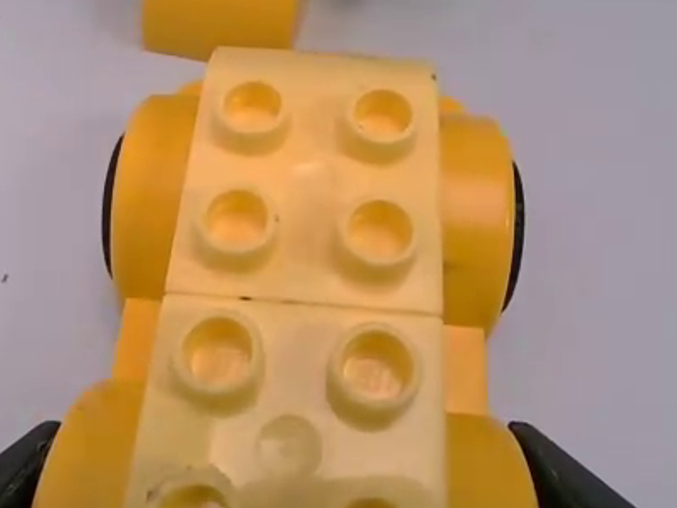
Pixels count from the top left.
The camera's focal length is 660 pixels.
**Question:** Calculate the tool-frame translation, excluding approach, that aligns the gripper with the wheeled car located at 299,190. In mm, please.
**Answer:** Go 3 millimetres to the right and 41 millimetres up.

